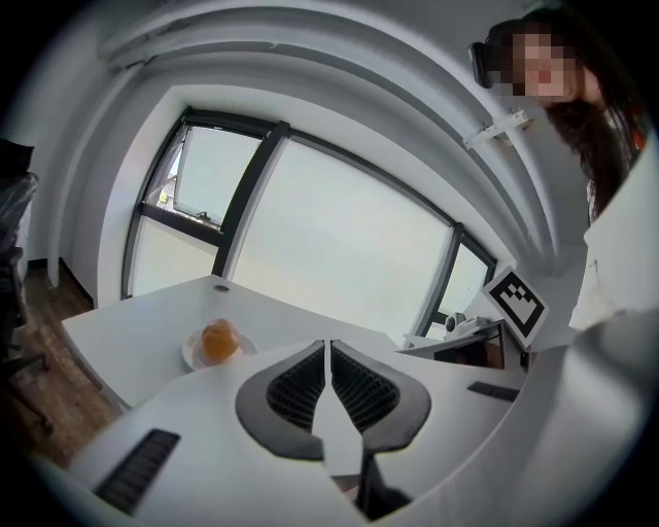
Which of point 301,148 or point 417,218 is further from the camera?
point 417,218

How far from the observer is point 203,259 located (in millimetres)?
879

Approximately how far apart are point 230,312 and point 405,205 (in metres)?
1.316

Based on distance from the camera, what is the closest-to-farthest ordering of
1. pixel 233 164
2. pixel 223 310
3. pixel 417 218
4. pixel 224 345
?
pixel 224 345
pixel 223 310
pixel 233 164
pixel 417 218

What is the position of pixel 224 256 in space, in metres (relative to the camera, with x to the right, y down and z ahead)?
(-0.642, -0.044, 0.844)

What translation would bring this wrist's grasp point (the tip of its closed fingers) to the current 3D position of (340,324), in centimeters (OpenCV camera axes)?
(3.7, 21.7, 55.2)

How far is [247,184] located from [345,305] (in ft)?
3.447

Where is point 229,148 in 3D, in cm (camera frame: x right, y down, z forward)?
(-76.5, -87.5, 89.2)

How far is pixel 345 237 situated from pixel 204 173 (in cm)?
121.9

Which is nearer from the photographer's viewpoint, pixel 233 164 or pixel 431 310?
pixel 233 164

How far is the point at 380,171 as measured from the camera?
40.11 inches

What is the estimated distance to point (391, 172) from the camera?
100.2 centimetres

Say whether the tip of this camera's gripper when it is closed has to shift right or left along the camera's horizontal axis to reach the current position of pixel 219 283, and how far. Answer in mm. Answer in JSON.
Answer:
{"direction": "left", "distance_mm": 457}

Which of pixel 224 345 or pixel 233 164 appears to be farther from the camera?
pixel 233 164

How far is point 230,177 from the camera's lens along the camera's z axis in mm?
950

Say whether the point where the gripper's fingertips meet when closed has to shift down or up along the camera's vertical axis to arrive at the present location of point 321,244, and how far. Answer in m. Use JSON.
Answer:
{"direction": "up", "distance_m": 0.186}

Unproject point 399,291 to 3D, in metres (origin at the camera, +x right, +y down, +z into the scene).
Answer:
(0.565, 0.229, 1.205)

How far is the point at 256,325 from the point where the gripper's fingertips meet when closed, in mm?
386

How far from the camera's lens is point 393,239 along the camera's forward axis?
3.762 ft

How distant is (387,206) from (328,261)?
2.040 ft

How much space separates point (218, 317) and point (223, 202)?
101.1 cm

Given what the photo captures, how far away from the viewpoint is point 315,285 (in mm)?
1067

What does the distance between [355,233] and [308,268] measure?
0.414 metres

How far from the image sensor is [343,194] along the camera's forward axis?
1038 millimetres

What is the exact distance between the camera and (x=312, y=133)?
0.880 meters

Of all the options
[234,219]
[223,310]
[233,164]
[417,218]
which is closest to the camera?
[223,310]

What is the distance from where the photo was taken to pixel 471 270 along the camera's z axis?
132.8 cm
